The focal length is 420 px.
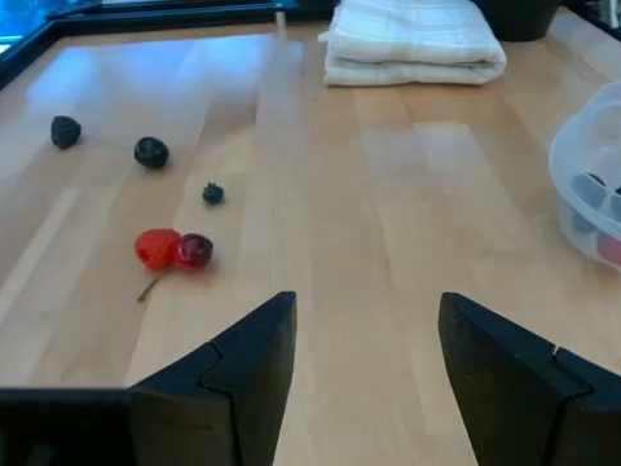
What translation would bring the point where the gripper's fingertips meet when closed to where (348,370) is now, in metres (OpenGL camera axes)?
(0.003, -0.046, -0.091)

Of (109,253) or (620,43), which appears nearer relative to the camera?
(109,253)

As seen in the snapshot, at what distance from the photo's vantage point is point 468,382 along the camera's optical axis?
0.085 metres

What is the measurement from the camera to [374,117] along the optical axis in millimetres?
376

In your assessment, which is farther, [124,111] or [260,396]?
[124,111]

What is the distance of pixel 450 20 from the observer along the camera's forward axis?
0.440 m

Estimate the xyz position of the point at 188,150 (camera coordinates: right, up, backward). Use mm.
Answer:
(-101, 68, -353)

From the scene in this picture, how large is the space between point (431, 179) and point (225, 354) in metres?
0.261

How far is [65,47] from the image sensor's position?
0.557m

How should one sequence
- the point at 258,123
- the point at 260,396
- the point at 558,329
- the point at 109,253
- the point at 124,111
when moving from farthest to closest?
1. the point at 124,111
2. the point at 258,123
3. the point at 109,253
4. the point at 558,329
5. the point at 260,396

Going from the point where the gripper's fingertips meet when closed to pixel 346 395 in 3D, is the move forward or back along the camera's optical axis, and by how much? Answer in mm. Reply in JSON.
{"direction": "forward", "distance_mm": 82}

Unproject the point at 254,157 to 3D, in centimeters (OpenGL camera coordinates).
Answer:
(-4.5, 6.1, -34.0)

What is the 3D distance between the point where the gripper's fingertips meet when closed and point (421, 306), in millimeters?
124

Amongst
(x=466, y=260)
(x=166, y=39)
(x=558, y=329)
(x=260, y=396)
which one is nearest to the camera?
(x=260, y=396)

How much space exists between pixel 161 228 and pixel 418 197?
17.6 cm

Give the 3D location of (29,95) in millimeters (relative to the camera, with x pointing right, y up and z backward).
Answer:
(-294, 144, -453)

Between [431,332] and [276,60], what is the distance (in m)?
0.383

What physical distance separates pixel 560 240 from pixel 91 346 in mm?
276

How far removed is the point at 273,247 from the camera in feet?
0.866

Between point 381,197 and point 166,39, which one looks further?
point 166,39

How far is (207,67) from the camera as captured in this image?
480 mm

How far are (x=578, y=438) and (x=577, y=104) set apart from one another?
1.340 ft

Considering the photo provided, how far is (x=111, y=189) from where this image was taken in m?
0.321

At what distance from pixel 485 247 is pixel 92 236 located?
0.833 ft

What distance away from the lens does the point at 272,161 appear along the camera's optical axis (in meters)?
0.334

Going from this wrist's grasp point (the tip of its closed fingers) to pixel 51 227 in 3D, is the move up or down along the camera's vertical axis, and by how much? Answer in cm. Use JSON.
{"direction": "up", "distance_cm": 2.4}

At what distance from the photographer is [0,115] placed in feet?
1.389
